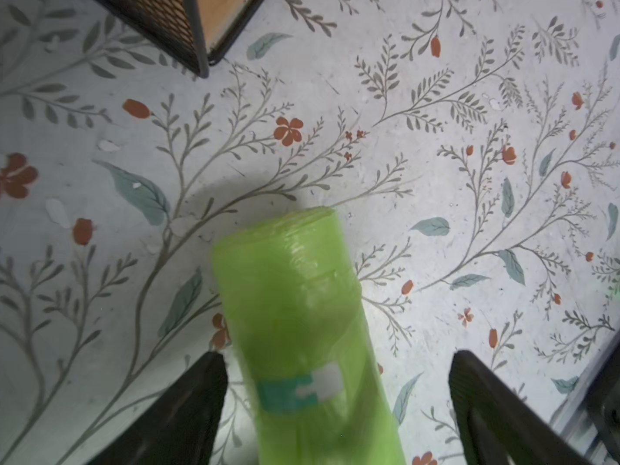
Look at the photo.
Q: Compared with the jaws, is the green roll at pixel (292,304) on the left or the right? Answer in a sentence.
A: Aligning the TCP with the green roll at pixel (292,304) requires a shift to the left.
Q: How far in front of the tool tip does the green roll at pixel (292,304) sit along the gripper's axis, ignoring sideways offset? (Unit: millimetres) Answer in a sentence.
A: Depth-wise, along the approach, the green roll at pixel (292,304) lies in front of the fingers by 7 mm.
